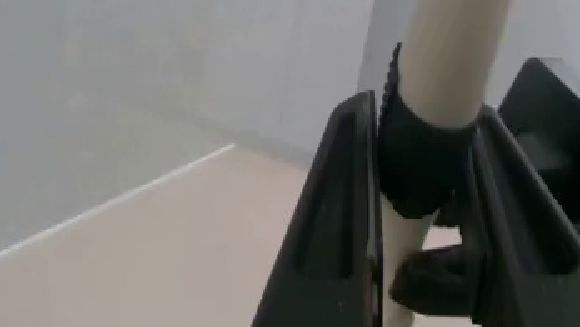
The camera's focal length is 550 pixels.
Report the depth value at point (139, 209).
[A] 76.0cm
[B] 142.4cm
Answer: A
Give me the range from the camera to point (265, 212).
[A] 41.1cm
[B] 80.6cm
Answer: B
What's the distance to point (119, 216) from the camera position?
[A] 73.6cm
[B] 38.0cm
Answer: A
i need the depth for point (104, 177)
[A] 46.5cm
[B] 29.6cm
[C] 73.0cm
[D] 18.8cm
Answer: C
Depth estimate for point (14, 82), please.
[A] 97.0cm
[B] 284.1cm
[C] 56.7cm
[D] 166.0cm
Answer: C
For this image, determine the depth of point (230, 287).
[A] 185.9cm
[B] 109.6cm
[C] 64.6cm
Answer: C
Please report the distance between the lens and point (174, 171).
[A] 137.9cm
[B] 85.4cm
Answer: B
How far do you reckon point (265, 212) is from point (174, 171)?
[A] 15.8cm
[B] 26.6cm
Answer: A
